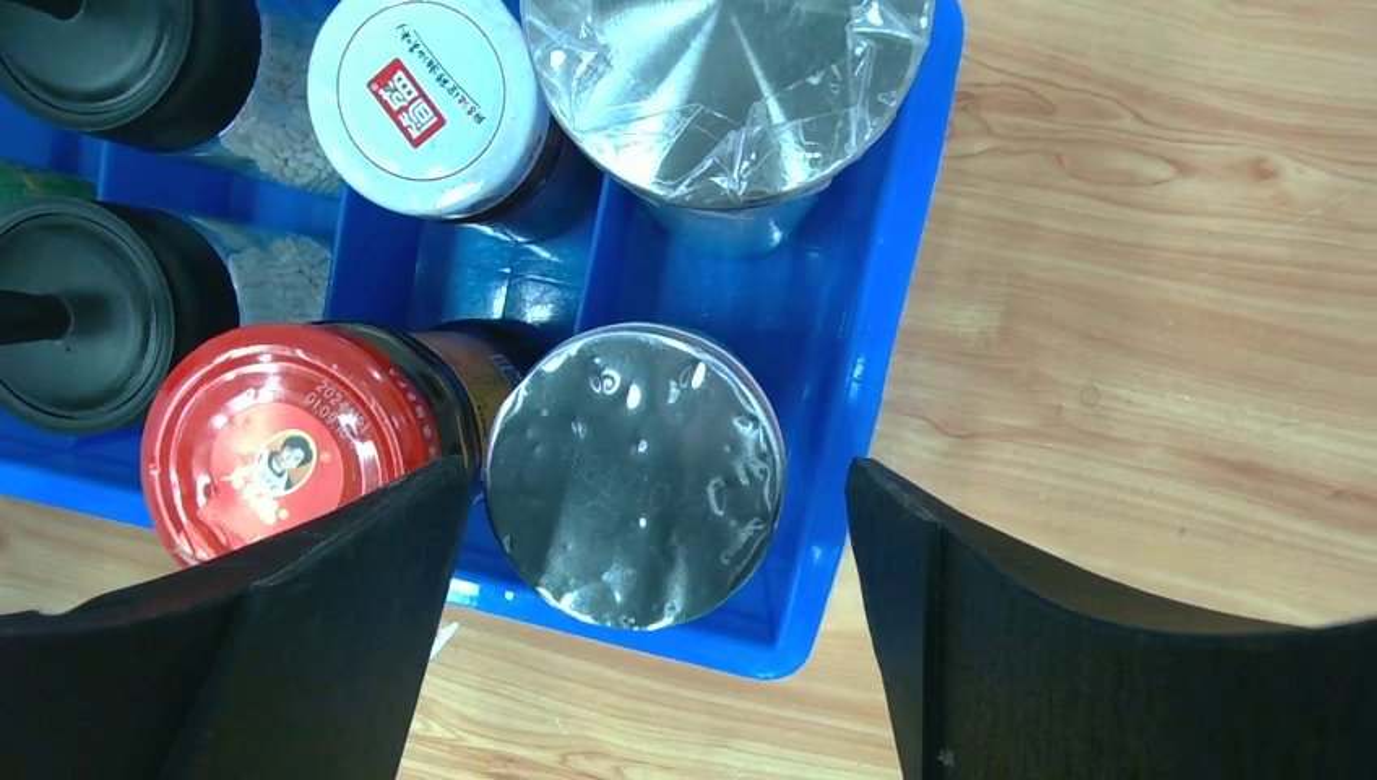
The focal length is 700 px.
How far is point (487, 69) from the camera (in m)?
0.175
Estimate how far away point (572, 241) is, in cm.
27.6
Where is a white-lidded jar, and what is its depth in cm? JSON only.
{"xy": [442, 138], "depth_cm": 17.8}
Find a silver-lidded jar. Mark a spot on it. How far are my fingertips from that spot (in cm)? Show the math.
Where the fingertips would meet: at (653, 478), depth ≈ 14.9 cm
Silver-lidded jar: at (634, 463), depth ≈ 13.0 cm
Forward = object depth - fingertip depth = 13.0 - 14.9 = -1.9 cm
Right of the fingertips ≈ -0.3 cm
Down from the fingertips ≈ -0.5 cm
Distance = sqrt(forward^2 + right^2 + down^2) = sqrt((-1.9)^2 + (-0.3)^2 + (-0.5)^2) = 2.0 cm
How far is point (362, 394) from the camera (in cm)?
14.5
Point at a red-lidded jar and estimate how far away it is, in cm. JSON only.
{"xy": [302, 410], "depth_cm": 14.5}
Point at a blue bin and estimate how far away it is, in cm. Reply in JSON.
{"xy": [801, 307], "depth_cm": 27.2}
